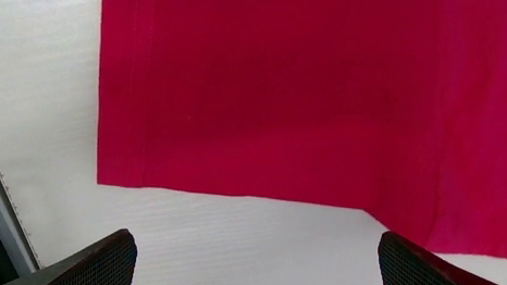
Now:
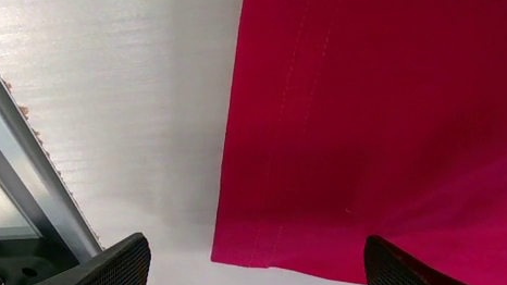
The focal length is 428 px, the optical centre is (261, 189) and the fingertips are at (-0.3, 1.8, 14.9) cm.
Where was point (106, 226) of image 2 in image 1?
[7, 160]
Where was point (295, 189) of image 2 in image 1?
[152, 109]
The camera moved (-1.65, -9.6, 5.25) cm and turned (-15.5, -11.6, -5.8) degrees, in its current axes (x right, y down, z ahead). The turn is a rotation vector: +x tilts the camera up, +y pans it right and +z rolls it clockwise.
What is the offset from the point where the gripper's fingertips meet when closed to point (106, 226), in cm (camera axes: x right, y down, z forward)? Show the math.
In image 1: (7, 160)
Lens distortion: small
Corrected for the turn = (7, 160) rotated by (15.5, 11.6, 5.8) degrees = (111, 26)
Parallax in y = 26 − 226 = -200 px
Pixels from centre = 26 − 189 = -163 px
Depth = (focal length × move down − pixels from centre × move ahead) / parallax = (428 × (-9.6) − (-163) × 5.25) / (-200) = (-4108.8 − (-855.75)) / (-200) = -3253.05 / (-200) = 16.3 cm
Right of the camera = (x − centre x) × depth / focal length = (106 − 261) × 16.3 / 428 = -5.9 cm
Down from the camera = (y − centre y) × depth / focal length = (226 − 189) × 16.3 / 428 = 1.4 cm
Offset = (right, down, depth) − fingertips = (-5.9, 1.4, 16.3) − (-0.3, 1.8, 14.9) = (-5.6, -0.4, 1.4) cm
Between the fingers? no
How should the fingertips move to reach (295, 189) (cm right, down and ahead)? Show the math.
In image 1: (152, 109)
Lens distortion: small
Corrected for the turn = (152, 109) rotated by (15.5, 11.6, 5.8) degrees = (251, -23)
Parallax in y = -23 − 189 = -212 px
Pixels from centre = -23 − 189 = -212 px
Depth = (focal length × move down − pixels from centre × move ahead) / parallax = (428 × (-9.6) − (-212) × 5.25) / (-212) = (-4108.8 − (-1113)) / (-212) = -2995.8 / (-212) = 14.1 cm
Right of the camera = (x − centre x) × depth / focal length = (295 − 261) × 14.1 / 428 = 1.1 cm
Down from the camera = (y − centre y) × depth / focal length = (189 − 189) × 14.1 / 428 = 0.0 cm
Offset = (right, down, depth) − fingertips = (1.1, 0.0, 14.1) − (-0.3, 1.8, 14.9) = (1.4, -1.8, -0.8) cm
Between the fingers? maybe
